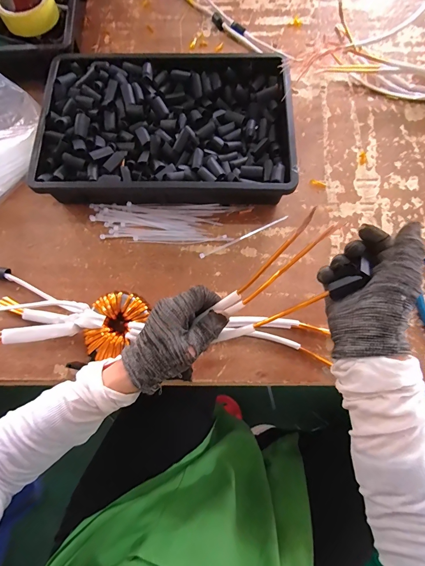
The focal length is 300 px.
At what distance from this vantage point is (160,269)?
1.449 ft

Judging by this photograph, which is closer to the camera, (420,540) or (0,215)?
(420,540)

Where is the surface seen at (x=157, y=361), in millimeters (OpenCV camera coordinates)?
(-56, 79, 305)

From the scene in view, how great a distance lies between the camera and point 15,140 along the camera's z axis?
1.509 ft

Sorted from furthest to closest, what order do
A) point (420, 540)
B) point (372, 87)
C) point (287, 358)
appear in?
1. point (372, 87)
2. point (287, 358)
3. point (420, 540)

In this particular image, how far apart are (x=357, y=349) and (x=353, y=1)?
2.322 feet

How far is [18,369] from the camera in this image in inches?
15.57

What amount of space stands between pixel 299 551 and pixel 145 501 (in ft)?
0.775

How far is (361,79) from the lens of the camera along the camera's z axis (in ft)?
1.749

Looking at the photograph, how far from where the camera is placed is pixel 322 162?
0.489m

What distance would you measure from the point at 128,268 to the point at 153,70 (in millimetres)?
314

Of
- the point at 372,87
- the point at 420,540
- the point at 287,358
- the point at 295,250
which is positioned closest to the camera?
the point at 420,540

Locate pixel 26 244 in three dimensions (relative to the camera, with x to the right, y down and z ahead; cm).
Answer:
(-28.4, -5.9, 46.1)

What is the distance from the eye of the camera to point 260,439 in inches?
29.94

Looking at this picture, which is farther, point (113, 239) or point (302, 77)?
point (302, 77)

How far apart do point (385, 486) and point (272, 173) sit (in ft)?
1.216

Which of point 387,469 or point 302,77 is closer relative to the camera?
point 387,469

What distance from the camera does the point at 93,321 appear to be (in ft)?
1.206

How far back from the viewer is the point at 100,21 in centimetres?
58.4

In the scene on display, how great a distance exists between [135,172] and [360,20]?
540 millimetres

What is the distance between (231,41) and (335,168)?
0.326 meters

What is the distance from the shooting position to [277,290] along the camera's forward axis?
431 mm

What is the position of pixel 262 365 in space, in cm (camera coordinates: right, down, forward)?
(6.5, 10.9, 39.7)
